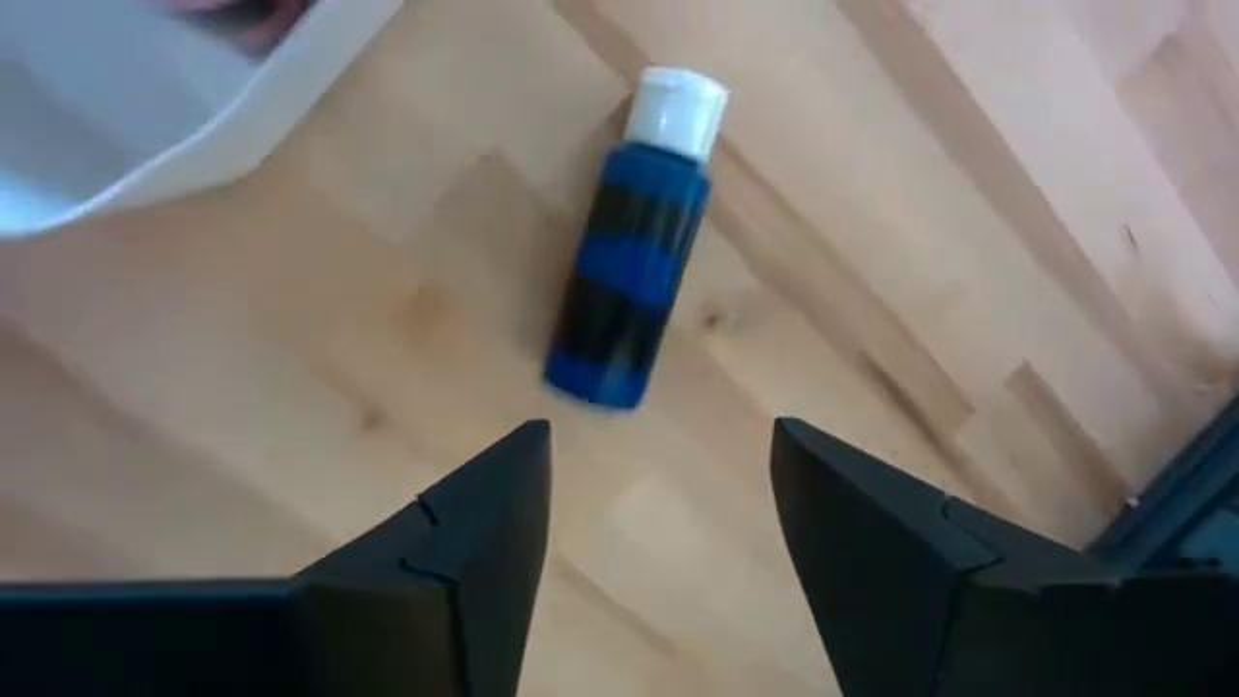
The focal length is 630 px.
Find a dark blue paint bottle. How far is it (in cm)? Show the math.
Location: (651, 194)
Endpoints: (585, 400), (690, 72)
Span in pixels = sqrt((690 - 585)^2 + (400 - 72)^2) = 344 px
Real span: about 9.9 cm
Distance = focal length * real span / span in pixels = 630 * 9.9 / 344 = 18.1 cm
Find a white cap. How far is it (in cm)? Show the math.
Location: (682, 97)
Endpoints: (636, 99), (721, 123)
Span in pixels = sqrt((721 - 636)^2 + (123 - 99)^2) = 88 px
Real span: about 2.6 cm
Distance = focal length * real span / span in pixels = 630 * 2.6 / 88 = 18.6 cm
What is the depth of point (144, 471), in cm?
19.9
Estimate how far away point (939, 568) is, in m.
0.063
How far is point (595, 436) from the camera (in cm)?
22.4
